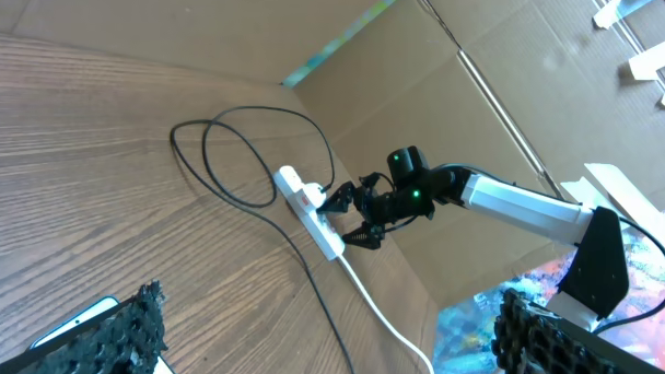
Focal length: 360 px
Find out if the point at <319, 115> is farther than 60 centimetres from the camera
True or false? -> true
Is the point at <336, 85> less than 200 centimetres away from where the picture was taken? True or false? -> true
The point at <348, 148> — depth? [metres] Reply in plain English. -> Along the camera's viewing axis, the point at <348, 148> is 1.081 metres out.
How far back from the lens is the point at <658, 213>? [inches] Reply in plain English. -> In camera coordinates, the point at <658, 213> has a depth of 33.8 inches.
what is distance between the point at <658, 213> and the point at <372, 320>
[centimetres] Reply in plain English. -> In the real scene, the point at <658, 213> and the point at <372, 320> are separated by 76.5 centimetres, point to point.
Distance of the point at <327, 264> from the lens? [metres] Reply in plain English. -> Relative to the camera, the point at <327, 264> sits at a depth of 0.690 metres.
